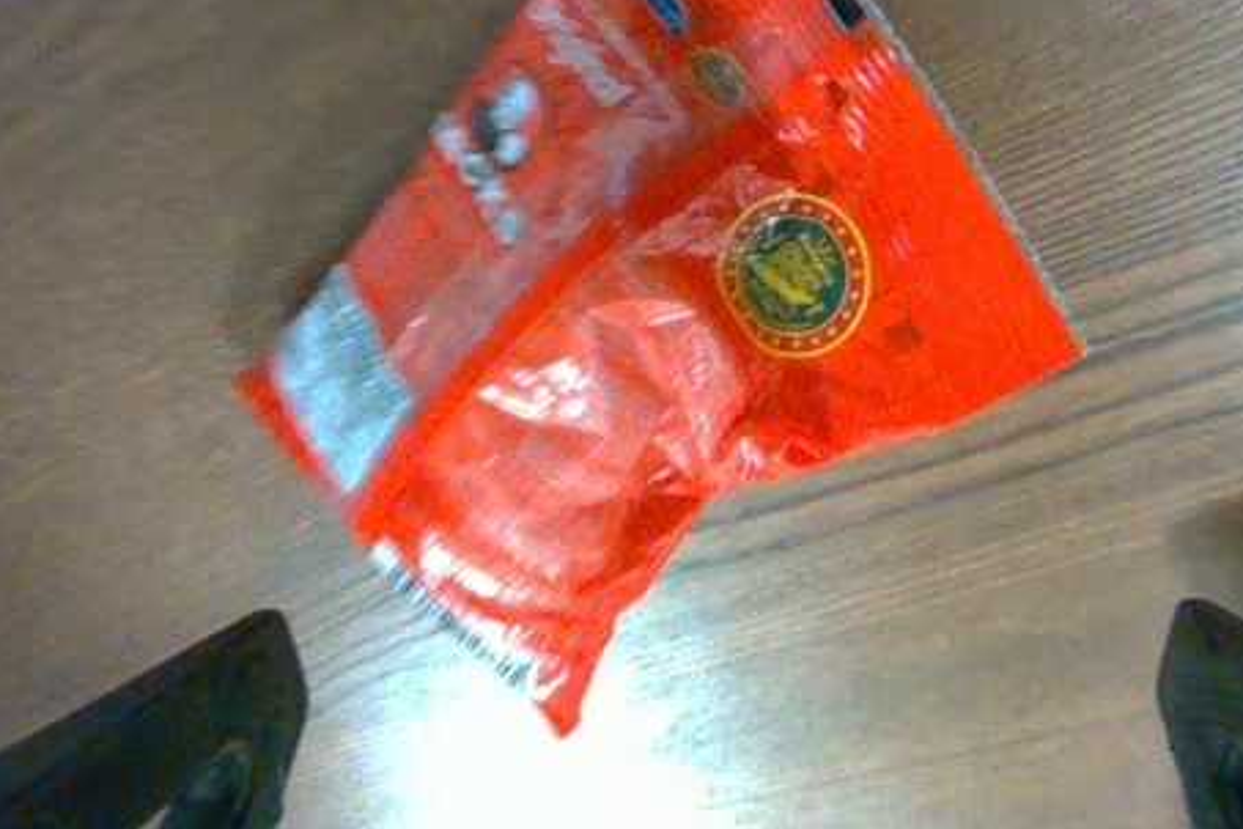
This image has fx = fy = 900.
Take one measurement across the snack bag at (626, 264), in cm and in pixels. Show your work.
Physical size ~ 13.3 cm
Opposite edges: (325, 485), (906, 61)
Size in pixels = sqrt((906 - 325)**2 + (485 - 61)**2) = 719 px
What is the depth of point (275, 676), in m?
0.090
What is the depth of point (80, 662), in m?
0.270
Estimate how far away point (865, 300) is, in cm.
14.8
